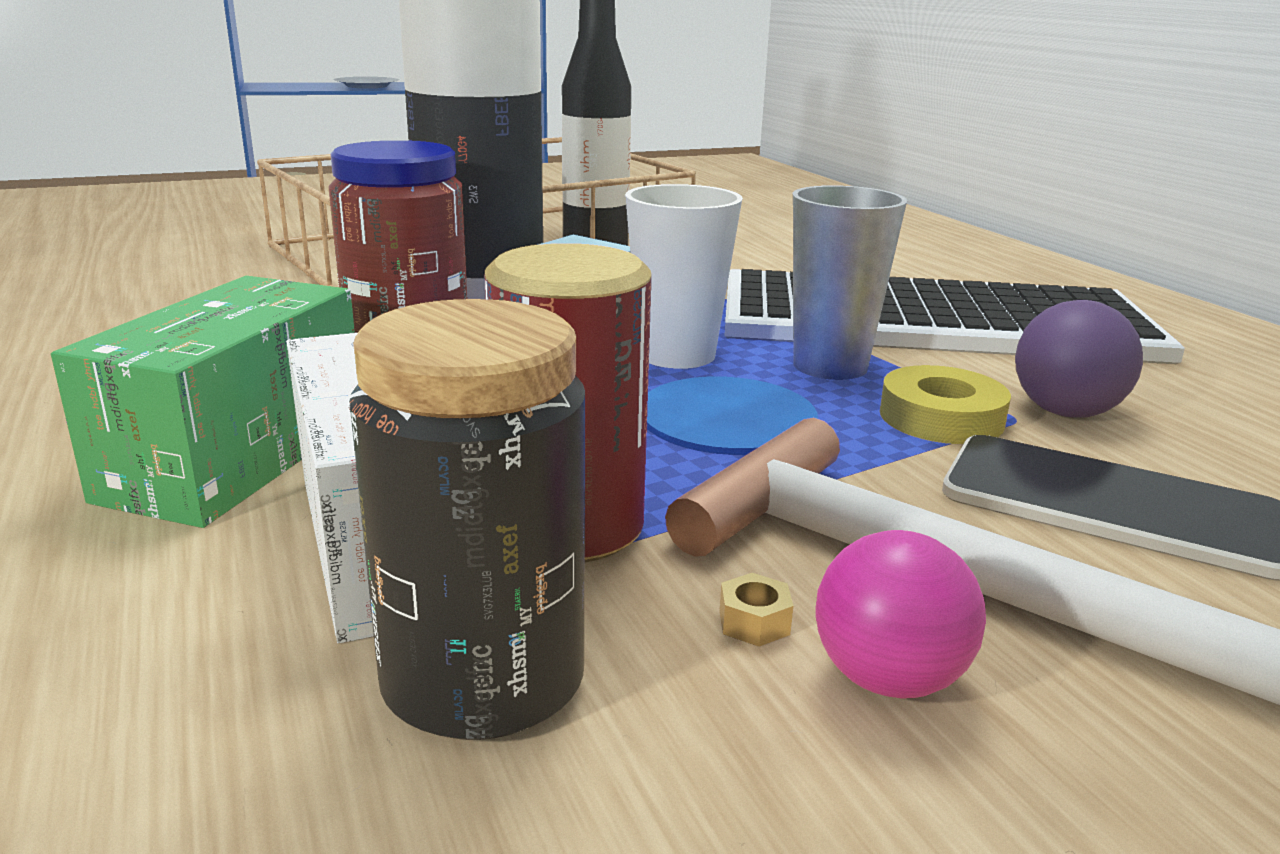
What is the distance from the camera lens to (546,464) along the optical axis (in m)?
0.284

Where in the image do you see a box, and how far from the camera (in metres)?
(193, 398), 0.416 metres

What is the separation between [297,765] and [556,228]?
716 mm

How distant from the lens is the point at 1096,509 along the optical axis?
0.455 m

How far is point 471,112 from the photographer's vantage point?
0.613 meters

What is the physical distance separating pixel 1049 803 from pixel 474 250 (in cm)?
47.8

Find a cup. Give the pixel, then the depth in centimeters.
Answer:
[684,266], 59.2 centimeters

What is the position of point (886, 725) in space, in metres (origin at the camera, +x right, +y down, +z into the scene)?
(0.083, 0.100, 0.332)

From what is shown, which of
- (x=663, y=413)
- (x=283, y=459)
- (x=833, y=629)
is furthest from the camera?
(x=663, y=413)

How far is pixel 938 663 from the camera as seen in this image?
0.317m

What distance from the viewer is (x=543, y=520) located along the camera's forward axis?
0.954 feet

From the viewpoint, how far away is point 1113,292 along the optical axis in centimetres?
74.7

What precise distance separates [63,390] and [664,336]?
0.327 meters

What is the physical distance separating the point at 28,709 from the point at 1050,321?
506 mm

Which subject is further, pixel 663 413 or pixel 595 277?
pixel 663 413

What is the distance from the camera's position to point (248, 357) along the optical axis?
0.446 meters

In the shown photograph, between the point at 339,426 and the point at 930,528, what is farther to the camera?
the point at 930,528

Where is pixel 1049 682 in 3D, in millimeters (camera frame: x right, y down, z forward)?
(146, 91, 354)

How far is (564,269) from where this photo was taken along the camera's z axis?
382 mm
